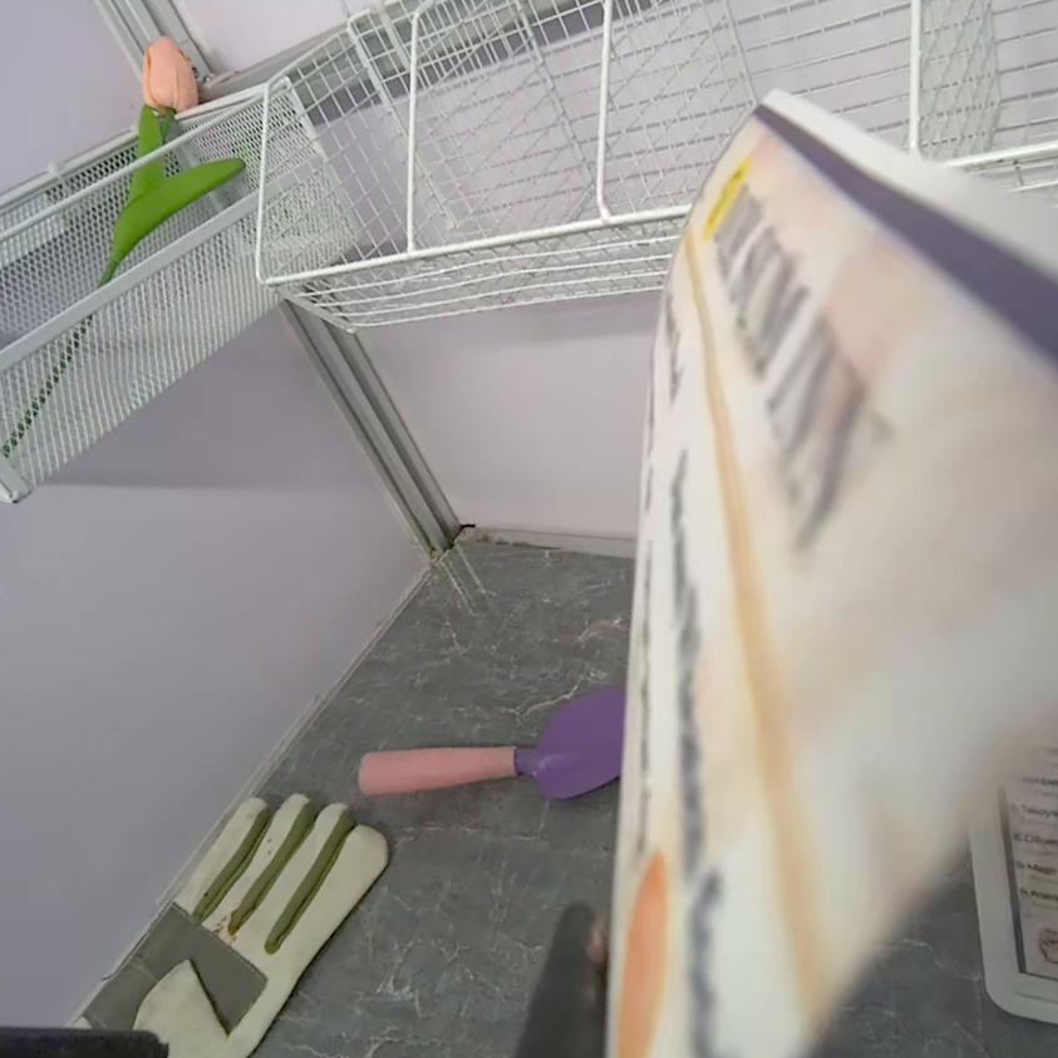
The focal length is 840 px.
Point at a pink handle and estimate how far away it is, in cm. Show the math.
Pixel: (428, 768)
Edges: (359, 775), (513, 762)
Span in the image = sqrt((513 - 359)^2 + (775 - 762)^2) = 155 px
Real span: about 10.1 cm
Depth = focal length * real span / span in the image = 840 * 10.1 / 155 = 54.7 cm
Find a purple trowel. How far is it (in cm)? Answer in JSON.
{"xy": [579, 758], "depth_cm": 52.6}
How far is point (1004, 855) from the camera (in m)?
0.321
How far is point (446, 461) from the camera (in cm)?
76.2
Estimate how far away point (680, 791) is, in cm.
7.6
